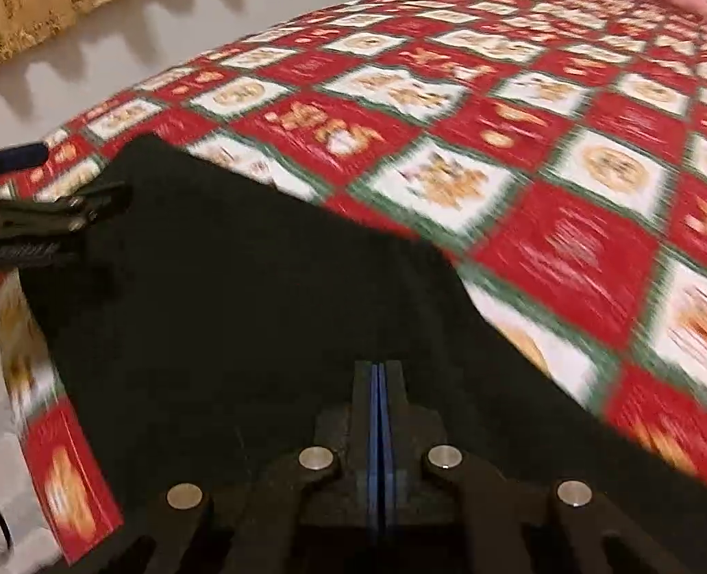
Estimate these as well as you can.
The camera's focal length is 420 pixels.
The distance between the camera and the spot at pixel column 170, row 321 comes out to 7 inches.
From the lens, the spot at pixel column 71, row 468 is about 6 inches away.
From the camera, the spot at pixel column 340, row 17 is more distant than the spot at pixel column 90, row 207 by 16 inches.
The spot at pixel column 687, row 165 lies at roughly 10 inches from the camera.
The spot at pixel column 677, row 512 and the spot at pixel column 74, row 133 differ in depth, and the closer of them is the spot at pixel column 677, row 512.
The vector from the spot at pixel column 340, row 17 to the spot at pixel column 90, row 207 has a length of 23 inches.
